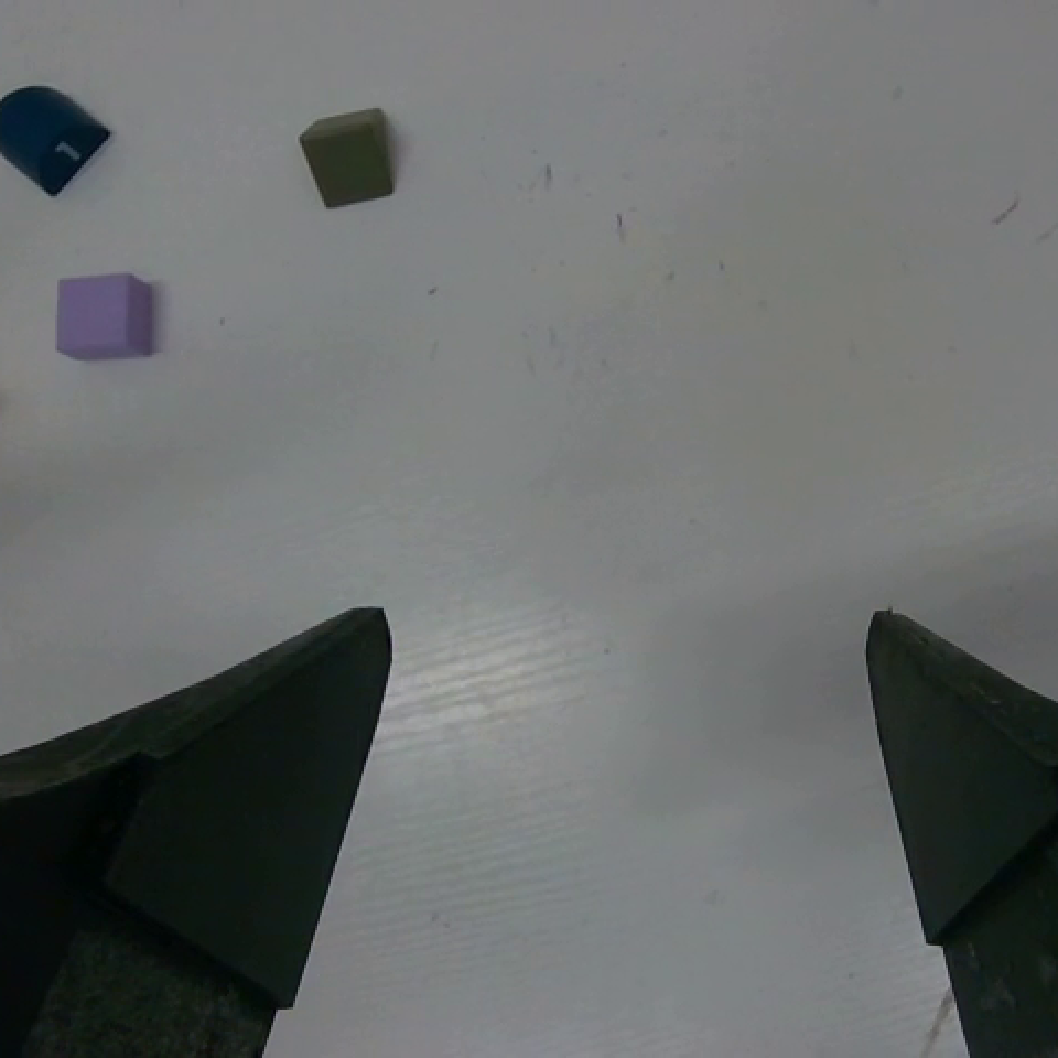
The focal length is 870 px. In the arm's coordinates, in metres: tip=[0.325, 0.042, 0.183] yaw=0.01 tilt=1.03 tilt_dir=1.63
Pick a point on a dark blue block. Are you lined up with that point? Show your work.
Dark blue block: pixel (47, 137)
Going straight down, the gripper lands at: (685, 649)
Error right in the picture ≈ -0.254 m
Error up in the picture ≈ 0.203 m
Picture right, in the arm's axes = (cos(yaw), sin(yaw)) = (cos(0.01), sin(0.01)) = (1.000, 0.010)
Picture up, in the arm's axes = (-sin(yaw), cos(yaw)) = (-0.010, 1.000)
Move = error right · picture right + error up · picture up = -0.254 · (1.000, 0.010) + 0.203 · (-0.010, 1.000) = (-0.256, 0.200) m
Target = tip + move = (0.325, 0.042) + (-0.256, 0.200) = (0.069, 0.242) m
Distance to move = √((-0.256)² + 0.200²) = 0.325 m
Lined up (within 0.02 m)? 0.325 ≥ 0.02, so no
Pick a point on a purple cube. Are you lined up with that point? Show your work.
Purple cube: pixel (104, 309)
Going straight down, the gripper lands at: (685, 649)
Error right in the picture ≈ -0.223 m
Error up in the picture ≈ 0.129 m
Picture right, in the arm's axes = (cos(yaw), sin(yaw)) = (cos(0.01), sin(0.01)) = (1.000, 0.010)
Picture up, in the arm's axes = (-sin(yaw), cos(yaw)) = (-0.010, 1.000)
Move = error right · picture right + error up · picture up = -0.223 · (1.000, 0.010) + 0.129 · (-0.010, 1.000) = (-0.224, 0.127) m
Target = tip + move = (0.325, 0.042) + (-0.224, 0.127) = (0.101, 0.169) m
Distance to move = √((-0.224)² + 0.127²) = 0.257 m
Lined up (within 0.02 m)? 0.257 ≥ 0.02, so no
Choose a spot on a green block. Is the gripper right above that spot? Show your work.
Green block: pixel (344, 144)
Going straight down, the gripper lands at: (685, 649)
Error right in the picture ≈ -0.131 m
Error up in the picture ≈ 0.195 m
Picture right, in the arm's axes = (cos(yaw), sin(yaw)) = (cos(0.01), sin(0.01)) = (1.000, 0.010)
Picture up, in the arm's axes = (-sin(yaw), cos(yaw)) = (-0.010, 1.000)
Move = error right · picture right + error up · picture up = -0.131 · (1.000, 0.010) + 0.195 · (-0.010, 1.000) = (-0.133, 0.194) m
Target = tip + move = (0.325, 0.042) + (-0.133, 0.194) = (0.192, 0.236) m
Distance to move = √((-0.133)² + 0.194²) = 0.235 m
Lined up (within 0.02 m)? 0.235 ≥ 0.02, so no
